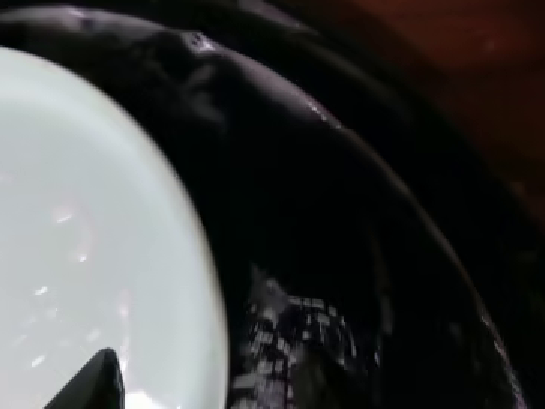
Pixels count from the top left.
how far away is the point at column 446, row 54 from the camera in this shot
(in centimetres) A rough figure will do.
It's 15cm away.
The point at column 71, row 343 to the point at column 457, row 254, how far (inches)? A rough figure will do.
Approximately 5in.
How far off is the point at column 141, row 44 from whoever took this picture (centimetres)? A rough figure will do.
Depth: 16cm.
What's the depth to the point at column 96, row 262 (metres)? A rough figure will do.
The camera is 0.16m from the point at column 96, row 262.
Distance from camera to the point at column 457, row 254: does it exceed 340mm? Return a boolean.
False
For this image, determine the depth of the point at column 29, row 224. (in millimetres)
The depth is 162mm.
